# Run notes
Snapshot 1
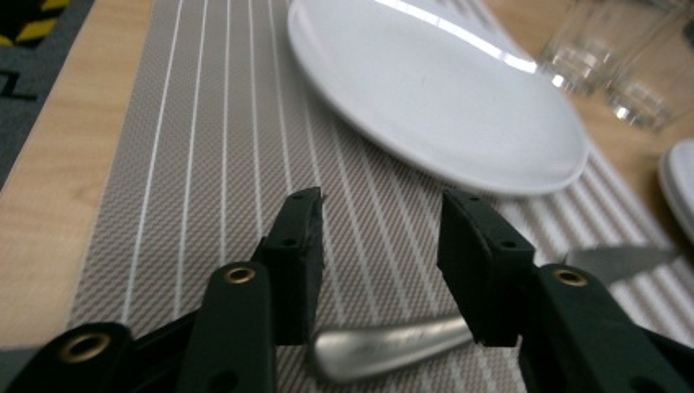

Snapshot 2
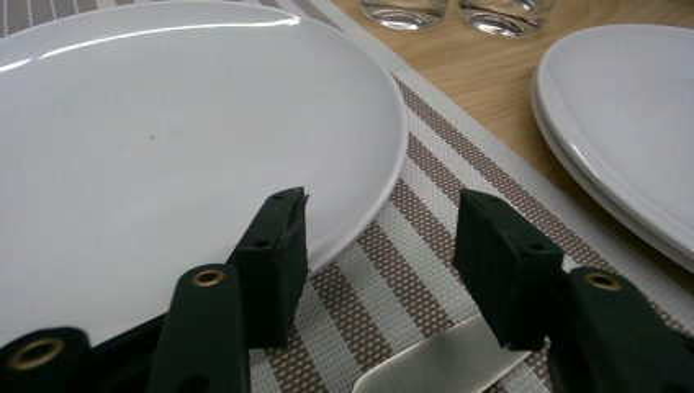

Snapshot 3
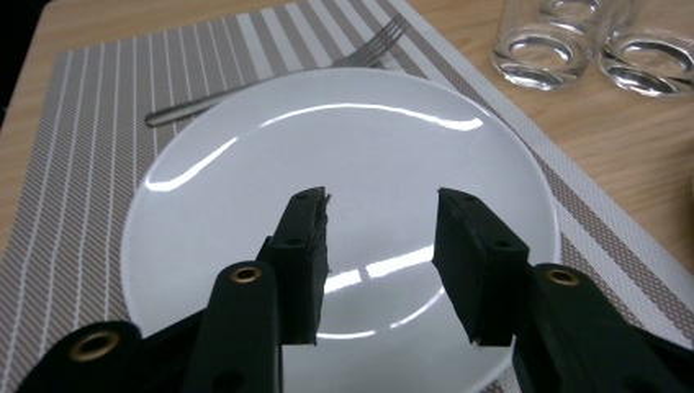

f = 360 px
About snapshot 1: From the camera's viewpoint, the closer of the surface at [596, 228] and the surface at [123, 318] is the surface at [123, 318].
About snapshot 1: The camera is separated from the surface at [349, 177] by 16.2 cm.
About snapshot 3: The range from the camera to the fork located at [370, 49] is 27.4 cm.
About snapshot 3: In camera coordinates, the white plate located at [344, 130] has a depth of 21.5 cm.
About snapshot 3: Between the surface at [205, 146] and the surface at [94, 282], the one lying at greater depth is the surface at [205, 146].
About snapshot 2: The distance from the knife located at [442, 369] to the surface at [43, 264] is 13.0 cm.
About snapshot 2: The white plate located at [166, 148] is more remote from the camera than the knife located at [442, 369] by 4.6 cm.
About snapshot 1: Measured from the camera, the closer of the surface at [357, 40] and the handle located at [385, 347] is the handle located at [385, 347].
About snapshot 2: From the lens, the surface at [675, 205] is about 14.9 cm away.
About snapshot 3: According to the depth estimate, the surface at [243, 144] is 21.0 cm from the camera.
